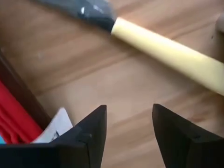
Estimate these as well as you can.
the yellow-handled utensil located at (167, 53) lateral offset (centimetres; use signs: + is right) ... 2.2
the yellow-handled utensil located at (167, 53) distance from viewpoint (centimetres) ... 9.2
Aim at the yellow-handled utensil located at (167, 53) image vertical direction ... up
